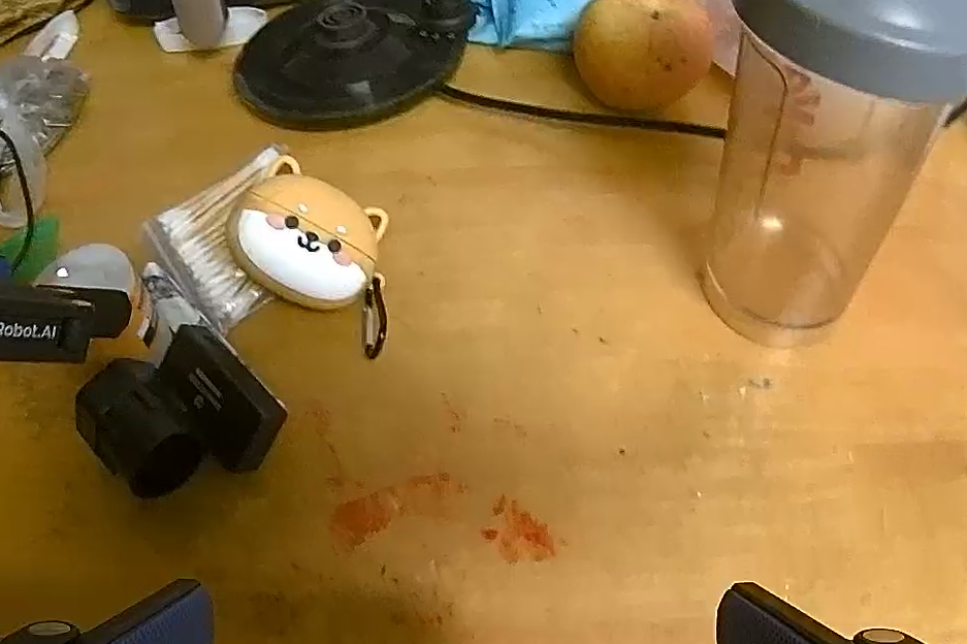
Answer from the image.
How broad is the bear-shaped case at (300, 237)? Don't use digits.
Sixty-eight millimetres.
